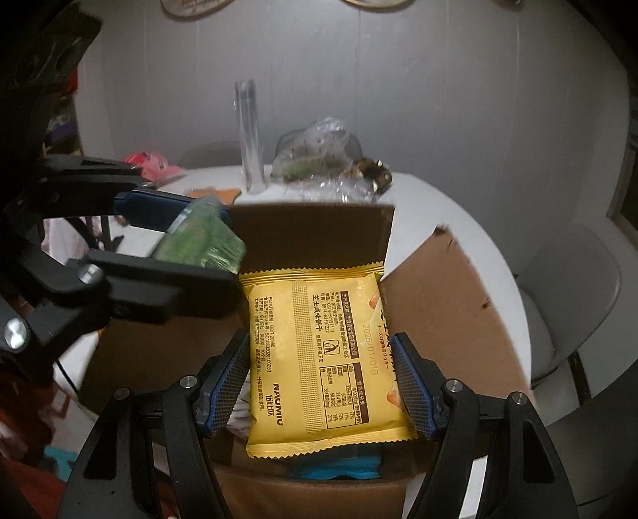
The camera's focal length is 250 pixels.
Operator: Please tell me the depth of the surface at (197, 352) as seen from the camera. Report lengths in centimetres. Reply in plain English.
Robot: The surface at (197, 352) is at a depth of 15.7 centimetres.
Operator: Need the farther of the surface at (194, 335) and the surface at (320, 429) from the camera. Reply in plain English.
Robot: Of the surface at (194, 335) and the surface at (320, 429), the one sitting further away is the surface at (194, 335).
Operator: What's the distance from my viewpoint to the surface at (504, 367), in centimetres? Reply in plain English.
Robot: The range from the camera to the surface at (504, 367) is 8.6 centimetres.
